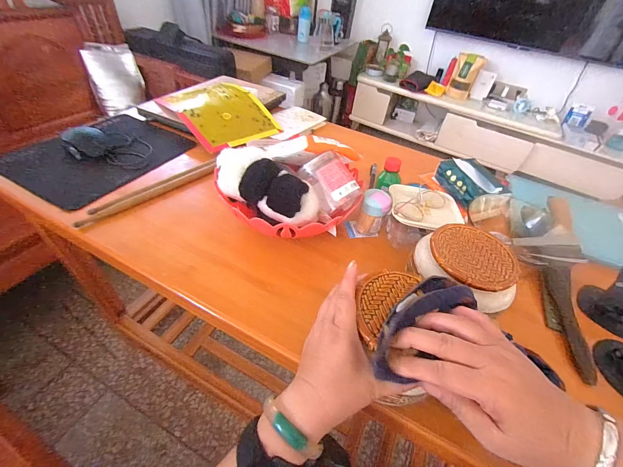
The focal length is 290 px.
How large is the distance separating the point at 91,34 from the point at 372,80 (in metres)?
1.623

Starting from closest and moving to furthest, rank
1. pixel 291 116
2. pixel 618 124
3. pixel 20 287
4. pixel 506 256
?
pixel 506 256 → pixel 291 116 → pixel 20 287 → pixel 618 124

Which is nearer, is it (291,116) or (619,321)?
(619,321)

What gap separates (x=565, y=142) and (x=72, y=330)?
2.632 metres

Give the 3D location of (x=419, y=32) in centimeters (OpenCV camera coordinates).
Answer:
(77.8, -145.5, 207.6)

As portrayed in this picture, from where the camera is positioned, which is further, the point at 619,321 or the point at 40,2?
the point at 40,2

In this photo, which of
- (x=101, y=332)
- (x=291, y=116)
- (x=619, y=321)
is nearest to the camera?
(x=619, y=321)

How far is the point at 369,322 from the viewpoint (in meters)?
0.282

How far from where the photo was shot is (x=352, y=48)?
6.673ft

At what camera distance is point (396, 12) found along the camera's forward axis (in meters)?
2.082

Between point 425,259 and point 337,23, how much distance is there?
1995 mm

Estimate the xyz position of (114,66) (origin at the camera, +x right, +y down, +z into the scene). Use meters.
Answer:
(-0.923, -0.783, 1.346)

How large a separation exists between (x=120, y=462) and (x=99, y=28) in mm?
1680

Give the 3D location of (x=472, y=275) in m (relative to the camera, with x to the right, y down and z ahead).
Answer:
(0.194, 0.050, 0.345)

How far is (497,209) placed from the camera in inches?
19.77

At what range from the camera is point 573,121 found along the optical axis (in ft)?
5.827

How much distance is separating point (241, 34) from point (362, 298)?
7.081ft

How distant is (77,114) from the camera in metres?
1.375

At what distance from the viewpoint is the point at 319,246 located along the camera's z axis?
0.495 m

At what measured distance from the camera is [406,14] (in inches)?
81.48

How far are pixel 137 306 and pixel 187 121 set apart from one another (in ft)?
2.146

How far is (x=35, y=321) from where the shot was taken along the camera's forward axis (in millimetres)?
955

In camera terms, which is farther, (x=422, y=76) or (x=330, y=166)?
(x=422, y=76)
